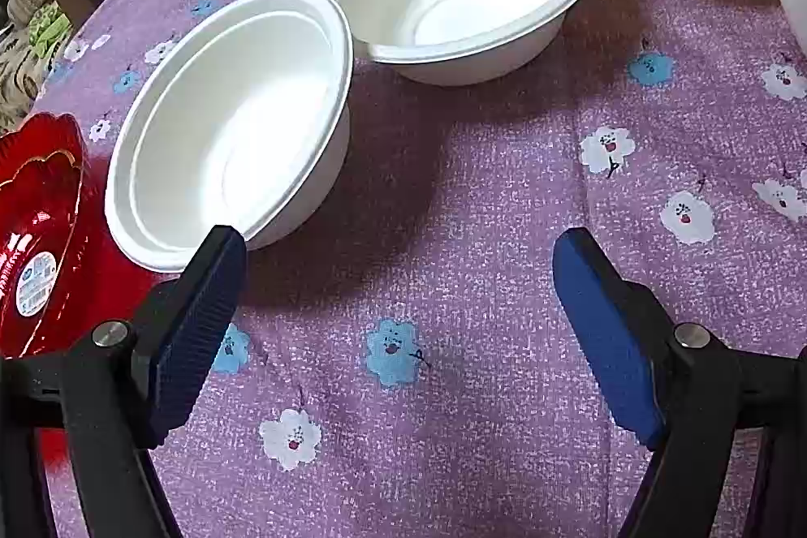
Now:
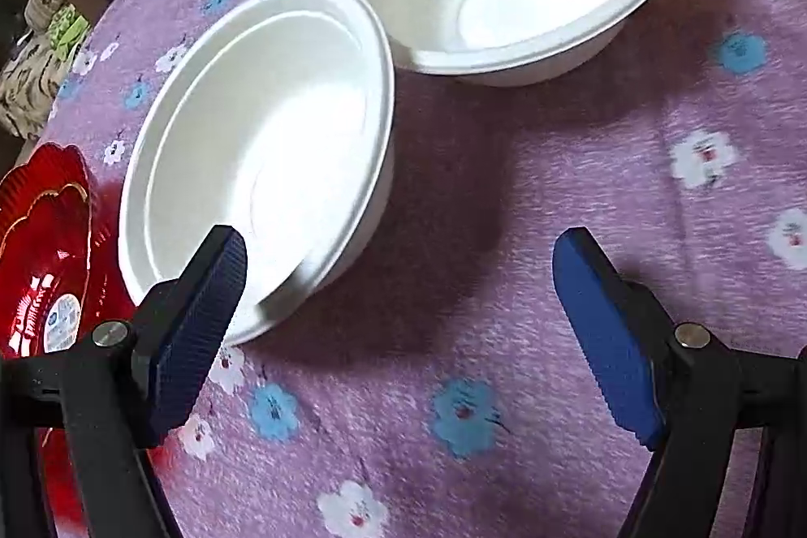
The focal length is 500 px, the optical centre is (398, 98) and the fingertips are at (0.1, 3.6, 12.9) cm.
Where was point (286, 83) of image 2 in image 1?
[262, 74]
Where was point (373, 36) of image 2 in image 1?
[340, 35]
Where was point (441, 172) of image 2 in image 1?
[386, 151]
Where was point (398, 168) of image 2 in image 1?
[350, 147]
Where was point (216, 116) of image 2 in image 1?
[198, 101]
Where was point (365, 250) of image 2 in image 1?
[316, 212]
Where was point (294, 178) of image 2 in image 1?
[262, 155]
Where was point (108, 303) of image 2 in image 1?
[86, 260]
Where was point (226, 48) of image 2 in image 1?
[212, 41]
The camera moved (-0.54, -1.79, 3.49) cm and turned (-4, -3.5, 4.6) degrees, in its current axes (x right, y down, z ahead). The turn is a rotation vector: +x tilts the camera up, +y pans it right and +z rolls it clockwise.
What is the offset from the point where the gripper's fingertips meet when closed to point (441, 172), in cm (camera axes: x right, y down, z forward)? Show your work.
Match in image 1: (386, 151)
Lens distortion: small
With the camera's turn undone = (386, 151) rotated by (4, 3.5, -4.6) degrees = (419, 116)
Shift in y = 116 - 172 = -56 px
Pixels from centre = 116 - 98 = 18 px
Depth = (focal length × move down - pixels from centre × move ahead) / shift = (500 × (-1.79) - 18 × 3.49) / (-56) = (-895 - 62.82) / (-56) = -957.82 / (-56) = 17.1 cm
Right of the camera = (x - centre x) × depth / focal length = (441 - 398) × 17.1 / 500 = 1.5 cm
Down from the camera = (y - centre y) × depth / focal length = (172 - 98) × 17.1 / 500 = 2.5 cm
From the fingertips = (right, down, depth) - fingertips = (1.5, 2.5, 17.1) - (0.1, 3.6, 12.9) = (1.4, -1.1, 4.2) cm
Would closing now pinch that exact spot? no
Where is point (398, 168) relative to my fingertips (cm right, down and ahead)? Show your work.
Match in image 1: (350, 147)
Lens distortion: small
With the camera's turn undone = (350, 147) rotated by (4, 3.5, -4.6) degrees = (383, 114)
Shift in y = 114 - 168 = -54 px
Pixels from centre = 114 - 98 = 16 px
Depth = (focal length × move down - pixels from centre × move ahead) / shift = (500 × (-1.79) - 16 × 3.49) / (-54) = (-895 - 55.84) / (-54) = -950.84 / (-54) = 17.6 cm
Right of the camera = (x - centre x) × depth / focal length = (398 - 398) × 17.6 / 500 = 0.0 cm
Down from the camera = (y - centre y) × depth / focal length = (168 - 98) × 17.6 / 500 = 2.5 cm
From the fingertips = (right, down, depth) - fingertips = (0.0, 2.5, 17.6) - (0.1, 3.6, 12.9) = (-0.1, -1.1, 4.7) cm
Would closing now pinch that exact spot? no
